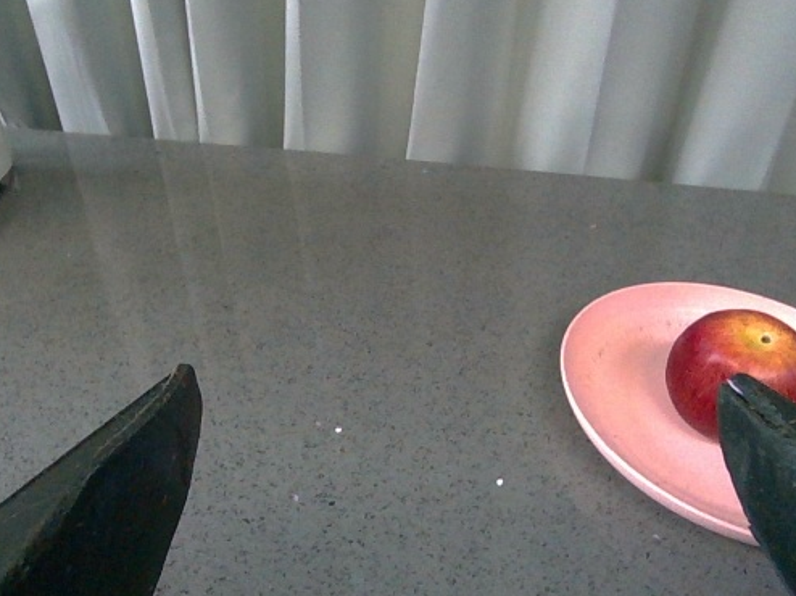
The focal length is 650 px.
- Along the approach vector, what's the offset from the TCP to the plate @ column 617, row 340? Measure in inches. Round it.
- 12 in
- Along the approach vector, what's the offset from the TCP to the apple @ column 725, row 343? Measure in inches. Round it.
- 9 in
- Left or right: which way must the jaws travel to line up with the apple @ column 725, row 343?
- Right
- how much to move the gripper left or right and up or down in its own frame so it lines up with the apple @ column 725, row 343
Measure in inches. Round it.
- Right: 7 in and down: 6 in
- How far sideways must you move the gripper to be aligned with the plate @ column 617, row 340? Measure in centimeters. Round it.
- Right: 15 cm
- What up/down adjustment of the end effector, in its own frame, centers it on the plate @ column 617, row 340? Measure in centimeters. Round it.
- Down: 22 cm
